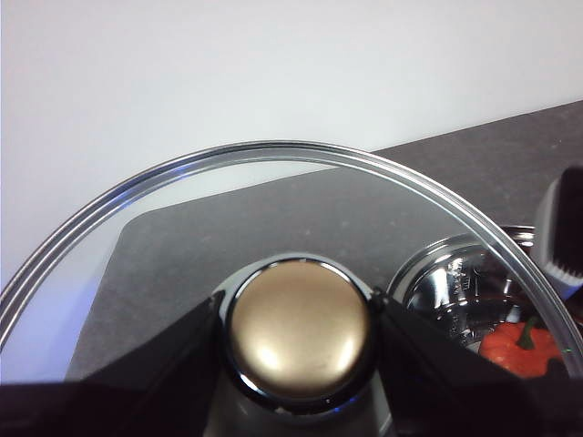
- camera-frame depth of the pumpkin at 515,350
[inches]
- around 14.2 in
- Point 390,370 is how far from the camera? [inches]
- around 4.2 in
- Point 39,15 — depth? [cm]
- around 64.3 cm
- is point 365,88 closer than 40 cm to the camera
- no
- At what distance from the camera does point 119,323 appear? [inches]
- around 25.5 in
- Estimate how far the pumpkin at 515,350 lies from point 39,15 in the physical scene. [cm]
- around 78.4 cm
